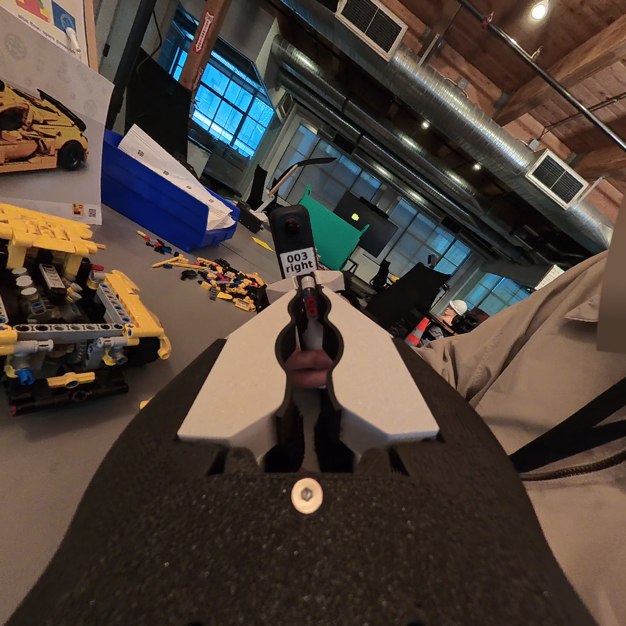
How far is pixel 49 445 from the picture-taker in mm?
156

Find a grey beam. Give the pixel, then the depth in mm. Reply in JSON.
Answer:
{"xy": [314, 333], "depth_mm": 267}

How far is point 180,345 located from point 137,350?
0.269 feet

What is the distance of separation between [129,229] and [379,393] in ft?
1.763

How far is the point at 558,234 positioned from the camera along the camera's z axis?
172.95 inches

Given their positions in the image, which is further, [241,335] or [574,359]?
[574,359]

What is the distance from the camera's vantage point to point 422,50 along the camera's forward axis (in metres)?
3.047

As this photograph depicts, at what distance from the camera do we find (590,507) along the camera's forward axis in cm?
19.6

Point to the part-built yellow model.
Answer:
(78, 325)

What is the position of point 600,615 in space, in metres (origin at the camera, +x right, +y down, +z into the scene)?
(0.169, 0.178, 0.154)

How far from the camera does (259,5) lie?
423.1 cm

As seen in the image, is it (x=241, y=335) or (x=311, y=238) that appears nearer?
(x=241, y=335)

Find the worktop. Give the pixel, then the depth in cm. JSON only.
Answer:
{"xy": [189, 338], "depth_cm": 30.7}

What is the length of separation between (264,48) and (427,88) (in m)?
3.362

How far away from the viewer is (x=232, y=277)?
0.491 metres

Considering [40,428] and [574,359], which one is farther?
[574,359]

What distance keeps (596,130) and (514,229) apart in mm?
1955

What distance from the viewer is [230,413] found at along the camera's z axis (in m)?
0.069

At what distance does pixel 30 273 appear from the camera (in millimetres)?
202

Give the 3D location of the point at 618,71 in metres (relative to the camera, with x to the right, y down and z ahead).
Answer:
(2.797, -2.209, 2.404)
